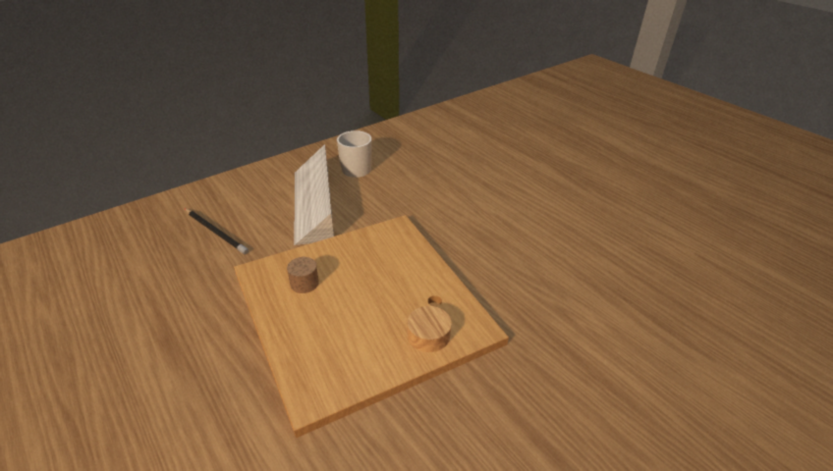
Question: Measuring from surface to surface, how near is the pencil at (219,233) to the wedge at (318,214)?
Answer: around 4.9 centimeters

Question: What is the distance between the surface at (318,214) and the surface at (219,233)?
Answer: around 11.4 centimeters

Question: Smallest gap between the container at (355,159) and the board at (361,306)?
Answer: around 11.4 centimeters

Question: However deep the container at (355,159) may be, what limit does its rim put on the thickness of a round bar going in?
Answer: around 4.1 centimeters

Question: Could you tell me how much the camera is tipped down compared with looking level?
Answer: around 39°

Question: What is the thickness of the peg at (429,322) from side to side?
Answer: around 3.9 centimeters

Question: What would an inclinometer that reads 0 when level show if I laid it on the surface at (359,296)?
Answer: around 0°

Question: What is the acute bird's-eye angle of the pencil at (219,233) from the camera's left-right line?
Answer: around 40°

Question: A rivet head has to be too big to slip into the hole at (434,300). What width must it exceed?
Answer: around 1.4 centimeters

